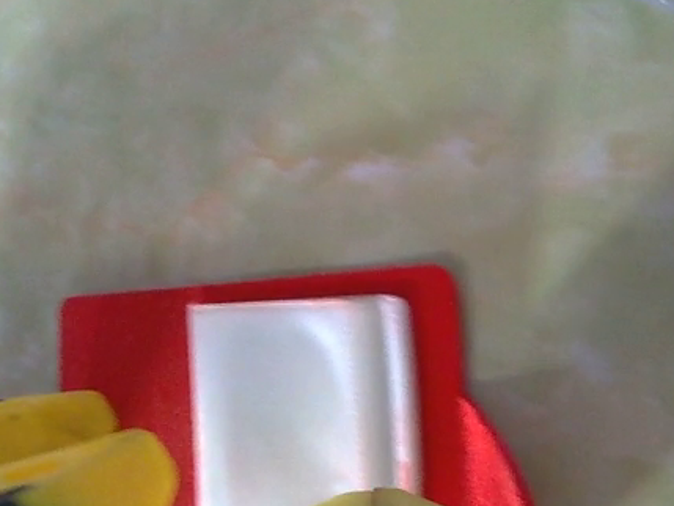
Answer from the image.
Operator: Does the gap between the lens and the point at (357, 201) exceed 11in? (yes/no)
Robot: no
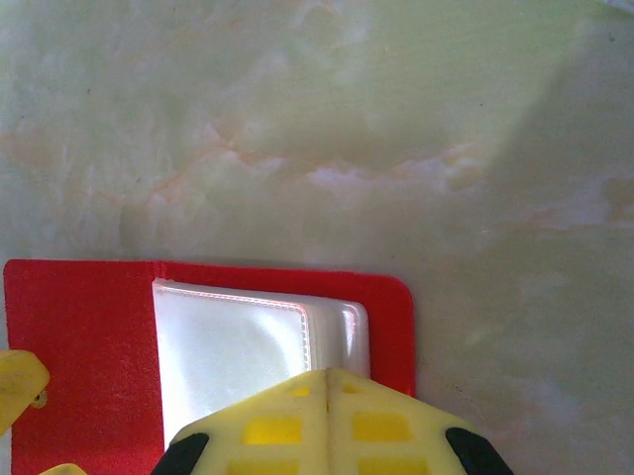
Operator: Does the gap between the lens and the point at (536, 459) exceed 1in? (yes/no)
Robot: yes
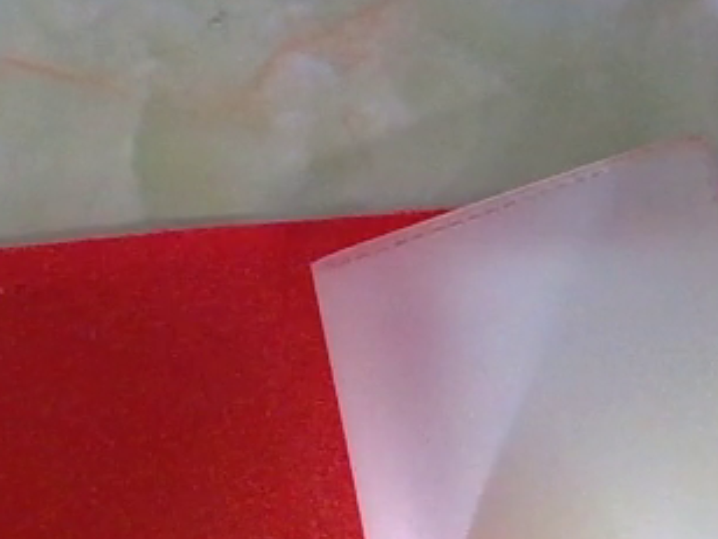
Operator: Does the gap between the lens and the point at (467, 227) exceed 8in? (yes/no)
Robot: no
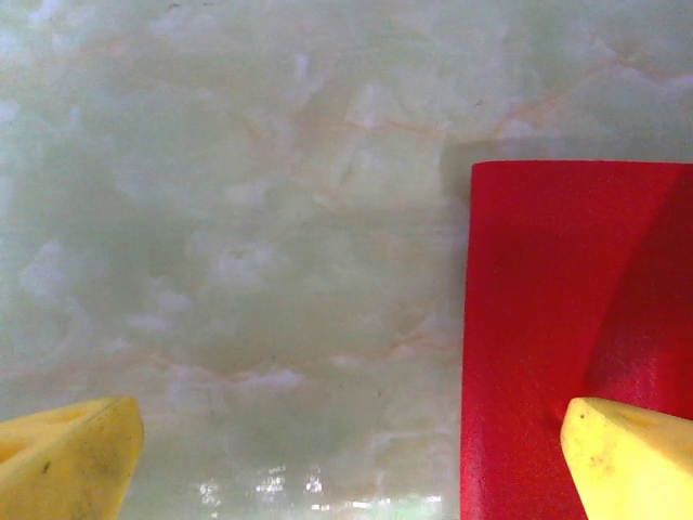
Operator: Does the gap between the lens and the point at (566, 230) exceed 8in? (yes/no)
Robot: no
